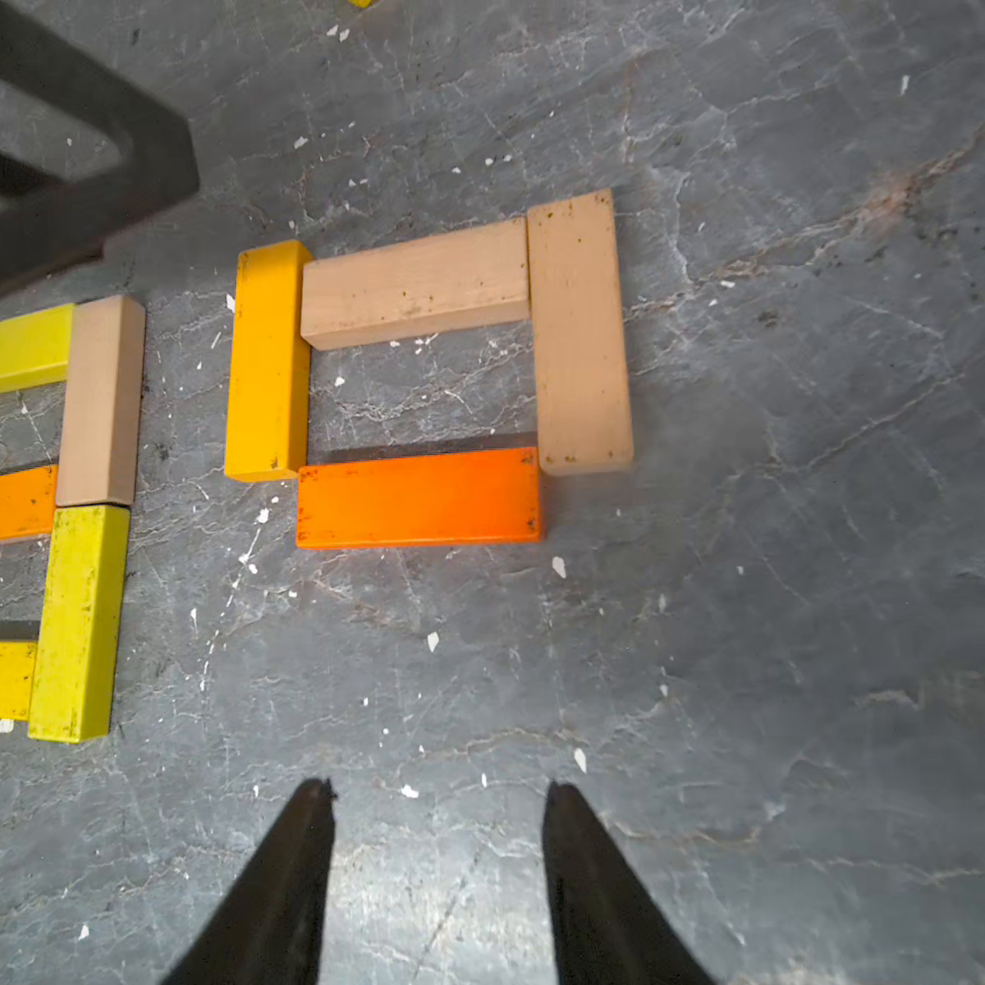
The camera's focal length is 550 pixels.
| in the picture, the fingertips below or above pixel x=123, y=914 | above |
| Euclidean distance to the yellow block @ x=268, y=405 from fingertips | 16.2 cm |
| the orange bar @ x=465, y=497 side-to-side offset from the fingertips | 0.5 cm to the right |
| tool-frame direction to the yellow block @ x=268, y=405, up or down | up |
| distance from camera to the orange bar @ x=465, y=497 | 18.7 cm |
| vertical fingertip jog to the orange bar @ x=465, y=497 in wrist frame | 0.3 cm up |
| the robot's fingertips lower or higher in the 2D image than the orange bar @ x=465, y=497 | lower |
